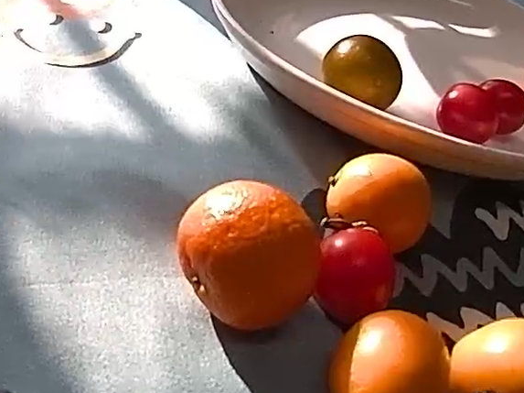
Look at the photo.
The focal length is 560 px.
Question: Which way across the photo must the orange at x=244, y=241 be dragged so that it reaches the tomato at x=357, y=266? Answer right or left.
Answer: right

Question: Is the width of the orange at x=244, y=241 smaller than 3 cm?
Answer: no

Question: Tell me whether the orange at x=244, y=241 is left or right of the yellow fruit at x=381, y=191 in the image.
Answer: left

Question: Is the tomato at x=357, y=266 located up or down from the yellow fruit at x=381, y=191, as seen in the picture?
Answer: down

